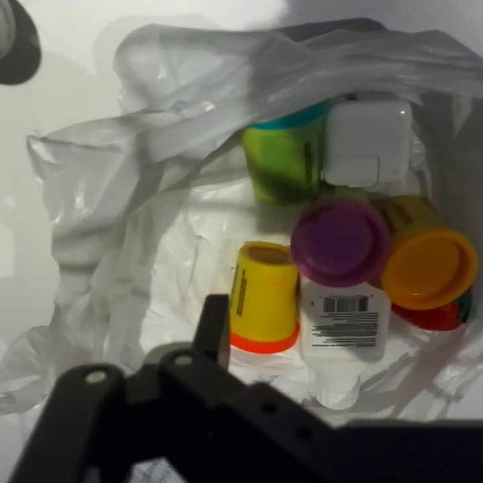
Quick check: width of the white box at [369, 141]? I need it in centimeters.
4.4 cm

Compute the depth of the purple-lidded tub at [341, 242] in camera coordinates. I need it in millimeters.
254 mm

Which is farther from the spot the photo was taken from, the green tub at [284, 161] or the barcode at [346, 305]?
The barcode

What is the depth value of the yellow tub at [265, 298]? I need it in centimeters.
28.8 cm

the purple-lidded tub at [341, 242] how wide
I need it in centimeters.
5.1 cm

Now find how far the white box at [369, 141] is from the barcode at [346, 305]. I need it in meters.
0.101 m

